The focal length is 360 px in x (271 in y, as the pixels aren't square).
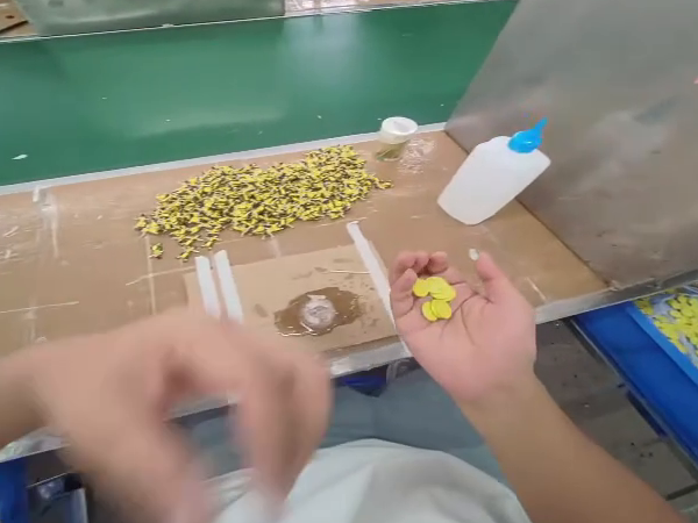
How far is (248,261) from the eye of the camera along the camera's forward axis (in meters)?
0.455

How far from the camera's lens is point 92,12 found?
24.02 inches

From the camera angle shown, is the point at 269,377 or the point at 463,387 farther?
the point at 463,387

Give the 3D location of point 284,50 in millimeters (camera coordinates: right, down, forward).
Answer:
(-161, -711, 810)

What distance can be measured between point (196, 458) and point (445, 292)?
0.231 meters

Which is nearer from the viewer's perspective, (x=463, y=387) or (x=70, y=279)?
(x=463, y=387)

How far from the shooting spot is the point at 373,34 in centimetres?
93.3

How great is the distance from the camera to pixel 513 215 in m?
0.540

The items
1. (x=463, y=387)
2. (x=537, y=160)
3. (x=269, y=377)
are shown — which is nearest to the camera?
(x=269, y=377)

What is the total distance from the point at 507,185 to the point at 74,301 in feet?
1.773

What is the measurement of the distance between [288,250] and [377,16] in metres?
0.994

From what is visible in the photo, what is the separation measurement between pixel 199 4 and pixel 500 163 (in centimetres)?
86.8

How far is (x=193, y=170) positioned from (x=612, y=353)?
31.01 inches

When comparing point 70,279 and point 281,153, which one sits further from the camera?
point 281,153

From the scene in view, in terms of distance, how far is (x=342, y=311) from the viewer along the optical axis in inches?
17.42

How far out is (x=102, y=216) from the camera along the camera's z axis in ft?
1.500

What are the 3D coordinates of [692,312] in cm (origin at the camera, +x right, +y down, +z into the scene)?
(62.3, 11.2, 80.1)

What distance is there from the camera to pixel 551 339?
4.238 ft

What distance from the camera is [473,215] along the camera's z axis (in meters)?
0.513

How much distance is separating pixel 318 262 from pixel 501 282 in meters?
0.221

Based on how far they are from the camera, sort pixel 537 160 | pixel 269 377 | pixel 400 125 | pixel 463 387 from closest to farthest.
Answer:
1. pixel 269 377
2. pixel 463 387
3. pixel 537 160
4. pixel 400 125

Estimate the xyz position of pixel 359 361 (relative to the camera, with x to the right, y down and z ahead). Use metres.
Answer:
(0.007, 0.138, 0.427)

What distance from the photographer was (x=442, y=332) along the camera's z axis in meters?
0.301
